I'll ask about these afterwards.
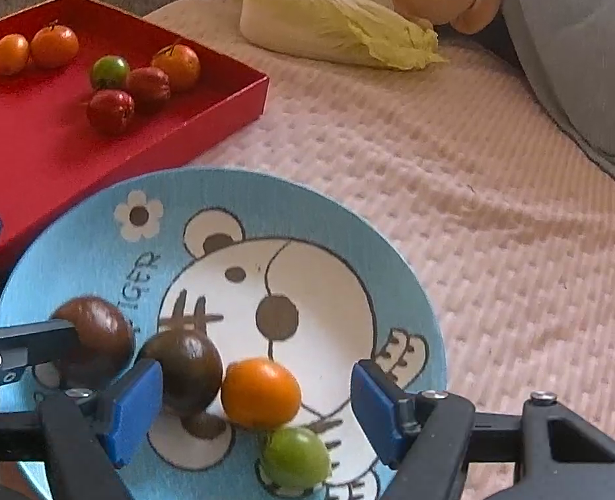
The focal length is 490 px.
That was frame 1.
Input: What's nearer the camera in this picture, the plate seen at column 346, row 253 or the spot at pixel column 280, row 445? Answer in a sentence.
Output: The spot at pixel column 280, row 445 is closer.
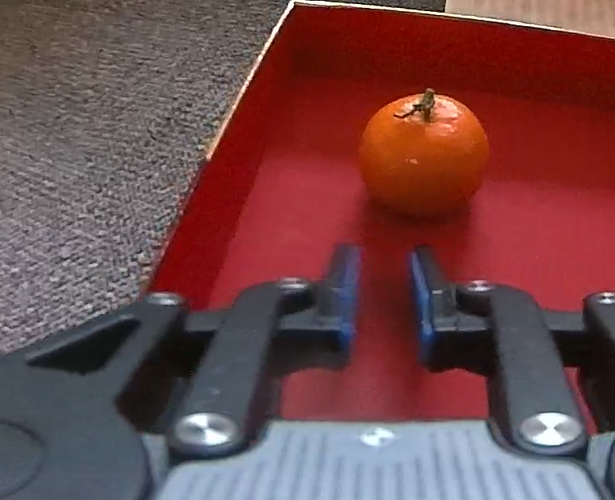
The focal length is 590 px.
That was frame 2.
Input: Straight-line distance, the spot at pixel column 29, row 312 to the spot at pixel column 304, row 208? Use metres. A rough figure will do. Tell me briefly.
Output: Just about 0.10 meters.
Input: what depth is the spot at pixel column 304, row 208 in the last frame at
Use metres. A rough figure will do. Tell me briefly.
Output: Around 0.19 meters.
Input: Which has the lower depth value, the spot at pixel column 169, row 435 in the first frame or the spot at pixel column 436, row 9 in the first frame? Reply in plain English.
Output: The spot at pixel column 169, row 435 in the first frame, I think.
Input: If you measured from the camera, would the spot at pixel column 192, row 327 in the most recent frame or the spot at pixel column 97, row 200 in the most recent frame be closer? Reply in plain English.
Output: Looks like the spot at pixel column 192, row 327 in the most recent frame.
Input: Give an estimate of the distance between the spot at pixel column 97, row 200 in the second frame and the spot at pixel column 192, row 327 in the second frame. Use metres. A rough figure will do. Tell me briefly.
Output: About 0.13 meters, straight-line.
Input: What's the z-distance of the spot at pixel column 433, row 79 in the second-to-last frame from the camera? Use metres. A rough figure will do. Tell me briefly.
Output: Roughly 0.44 meters.
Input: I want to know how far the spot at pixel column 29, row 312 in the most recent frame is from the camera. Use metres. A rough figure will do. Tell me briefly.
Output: Estimated at 0.18 meters.
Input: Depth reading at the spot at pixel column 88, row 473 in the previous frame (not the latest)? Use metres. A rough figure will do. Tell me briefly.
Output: 0.06 meters or so.
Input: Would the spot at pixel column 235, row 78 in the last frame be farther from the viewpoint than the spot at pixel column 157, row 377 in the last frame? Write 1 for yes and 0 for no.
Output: 1
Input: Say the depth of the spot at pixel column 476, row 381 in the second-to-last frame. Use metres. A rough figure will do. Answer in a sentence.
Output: That's 0.24 meters.
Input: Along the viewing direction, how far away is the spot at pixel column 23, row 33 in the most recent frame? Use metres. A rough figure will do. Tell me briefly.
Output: Maybe 0.28 meters.
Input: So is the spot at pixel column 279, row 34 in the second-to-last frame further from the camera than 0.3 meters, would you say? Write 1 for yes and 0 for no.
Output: 1
